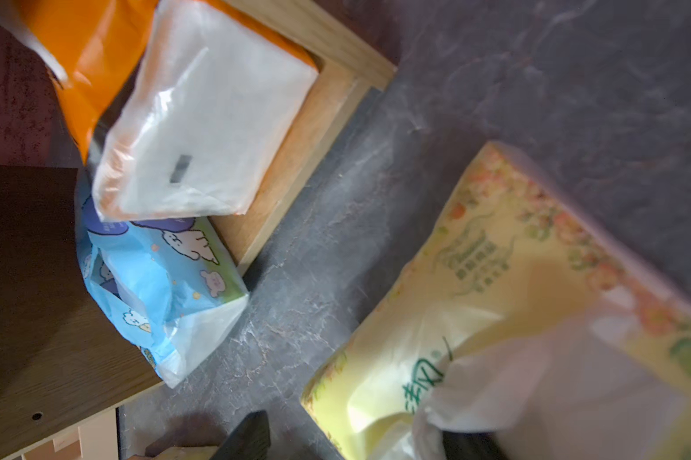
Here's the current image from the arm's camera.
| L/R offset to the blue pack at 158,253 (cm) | left 10.7 |
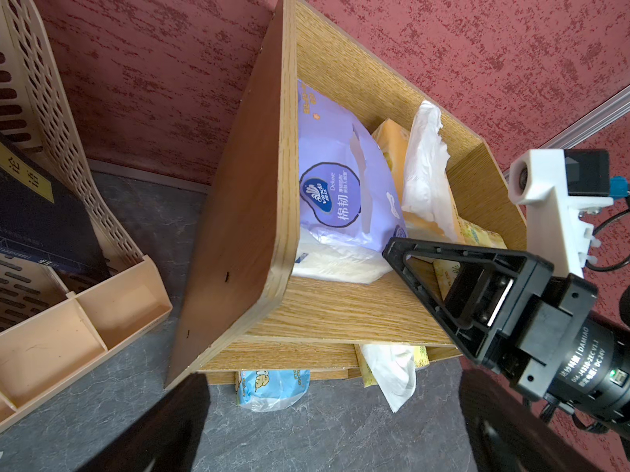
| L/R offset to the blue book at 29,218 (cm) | left 32.5 |
